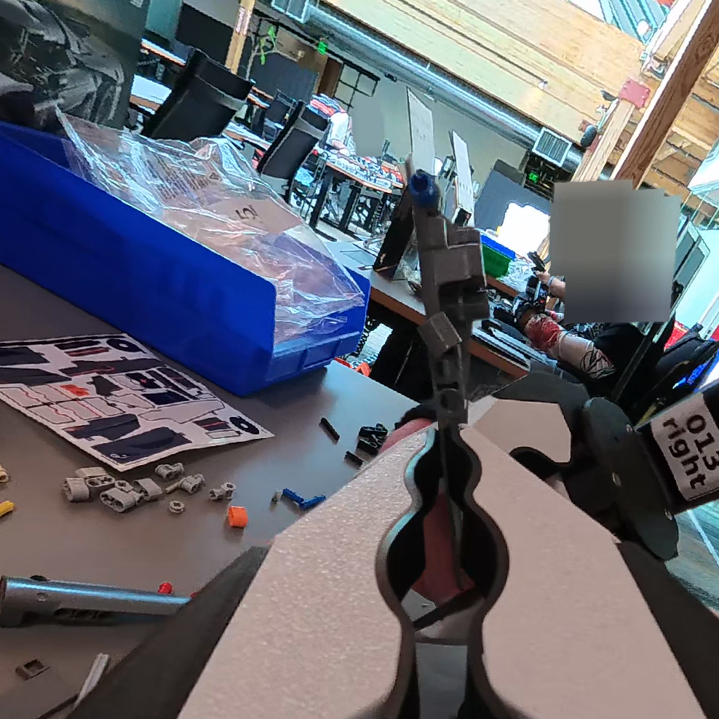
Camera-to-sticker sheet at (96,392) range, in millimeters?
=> 431 mm
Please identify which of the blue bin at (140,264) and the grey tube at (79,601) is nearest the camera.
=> the grey tube
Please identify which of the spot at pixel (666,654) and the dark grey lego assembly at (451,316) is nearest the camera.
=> the spot at pixel (666,654)
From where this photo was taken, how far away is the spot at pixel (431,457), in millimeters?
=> 119 mm
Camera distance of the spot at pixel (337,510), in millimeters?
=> 101 mm
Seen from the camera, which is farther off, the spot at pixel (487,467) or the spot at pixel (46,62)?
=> the spot at pixel (46,62)
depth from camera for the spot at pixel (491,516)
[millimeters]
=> 95 mm
